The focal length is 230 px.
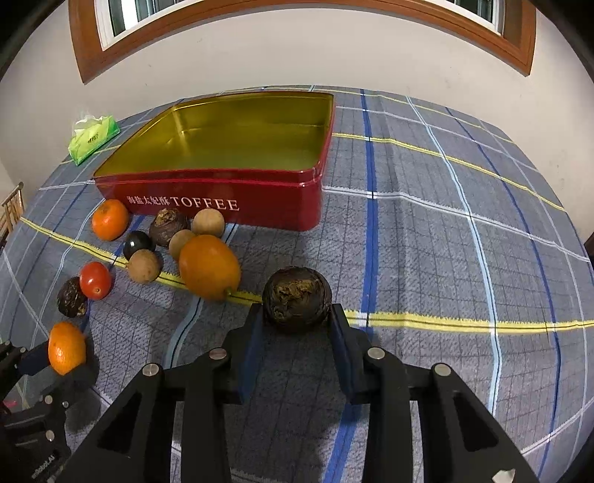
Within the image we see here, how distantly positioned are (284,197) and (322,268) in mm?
51

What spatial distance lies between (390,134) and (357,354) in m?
0.286

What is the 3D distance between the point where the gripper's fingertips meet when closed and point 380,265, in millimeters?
65

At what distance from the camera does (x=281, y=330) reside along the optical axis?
0.114 metres

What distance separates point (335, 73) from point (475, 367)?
0.649m

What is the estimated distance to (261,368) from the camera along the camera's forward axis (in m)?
0.112

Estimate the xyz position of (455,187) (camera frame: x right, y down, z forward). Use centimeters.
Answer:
(17.4, -7.0, 19.5)

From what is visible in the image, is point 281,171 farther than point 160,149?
No

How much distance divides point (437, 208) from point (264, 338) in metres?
0.179

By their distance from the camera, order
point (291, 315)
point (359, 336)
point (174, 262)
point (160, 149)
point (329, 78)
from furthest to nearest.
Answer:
point (329, 78) > point (160, 149) > point (174, 262) > point (291, 315) > point (359, 336)

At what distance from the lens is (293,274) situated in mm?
115

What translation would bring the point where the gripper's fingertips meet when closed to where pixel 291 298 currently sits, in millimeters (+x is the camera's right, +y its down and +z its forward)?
(-2, -14, -22)

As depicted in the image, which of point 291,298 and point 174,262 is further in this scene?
point 174,262

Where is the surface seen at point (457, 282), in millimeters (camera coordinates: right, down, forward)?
(118, 22, 134)

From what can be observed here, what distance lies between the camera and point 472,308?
122 mm

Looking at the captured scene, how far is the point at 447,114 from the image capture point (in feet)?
1.123

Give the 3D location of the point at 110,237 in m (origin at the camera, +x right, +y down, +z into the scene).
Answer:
(-0.169, -0.013, 0.159)

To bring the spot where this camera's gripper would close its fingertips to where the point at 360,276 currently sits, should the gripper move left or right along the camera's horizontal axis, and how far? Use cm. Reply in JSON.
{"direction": "right", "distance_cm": 4.1}

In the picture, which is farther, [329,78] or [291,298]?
[329,78]

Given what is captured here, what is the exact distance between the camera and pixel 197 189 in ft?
0.478

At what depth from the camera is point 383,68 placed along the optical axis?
16.48 inches

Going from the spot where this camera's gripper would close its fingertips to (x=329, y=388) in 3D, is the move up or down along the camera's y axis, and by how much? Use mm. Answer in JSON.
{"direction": "down", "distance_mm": 36}

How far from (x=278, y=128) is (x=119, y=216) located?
0.697ft

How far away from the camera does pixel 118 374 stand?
0.103 m

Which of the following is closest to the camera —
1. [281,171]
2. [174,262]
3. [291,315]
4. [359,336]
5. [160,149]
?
[359,336]

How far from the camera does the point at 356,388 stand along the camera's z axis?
6.1 centimetres

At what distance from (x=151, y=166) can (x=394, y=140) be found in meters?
0.312
